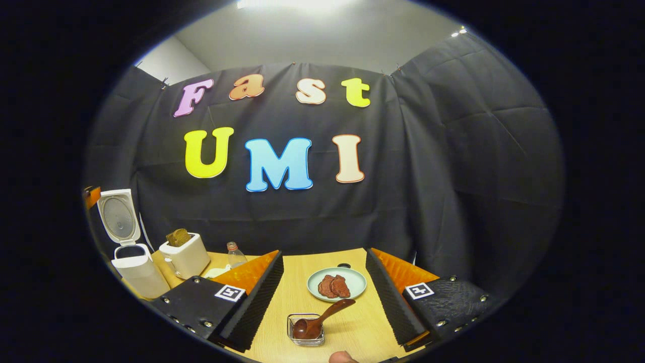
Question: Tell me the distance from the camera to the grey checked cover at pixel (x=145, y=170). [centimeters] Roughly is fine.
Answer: Can't see any grey checked cover

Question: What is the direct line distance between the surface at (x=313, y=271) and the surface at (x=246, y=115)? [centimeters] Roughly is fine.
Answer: About 97 centimetres

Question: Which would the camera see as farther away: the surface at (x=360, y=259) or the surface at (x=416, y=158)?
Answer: The surface at (x=416, y=158)

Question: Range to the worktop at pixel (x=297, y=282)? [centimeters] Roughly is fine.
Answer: About 49 centimetres

